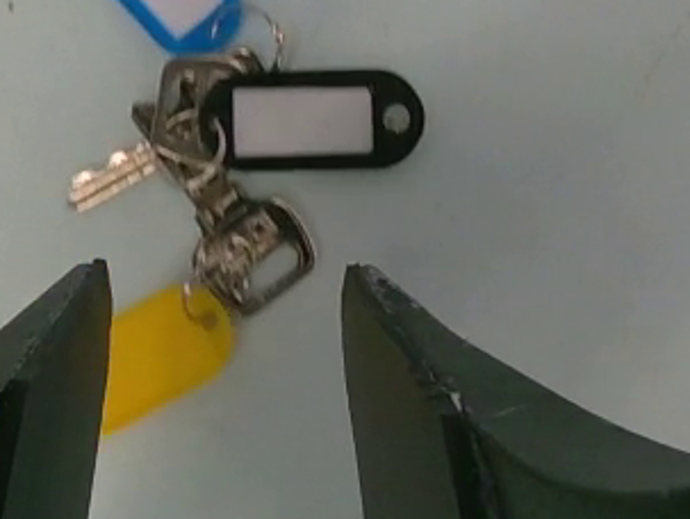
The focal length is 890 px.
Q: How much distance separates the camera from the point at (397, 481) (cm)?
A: Around 10.4cm.
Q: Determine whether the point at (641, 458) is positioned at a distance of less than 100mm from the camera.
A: yes
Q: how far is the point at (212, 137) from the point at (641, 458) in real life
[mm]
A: Somewhere around 131mm.
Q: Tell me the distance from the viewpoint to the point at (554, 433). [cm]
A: About 8.4cm.
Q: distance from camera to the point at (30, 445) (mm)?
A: About 90mm.
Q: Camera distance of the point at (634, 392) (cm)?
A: 19.2cm from the camera.
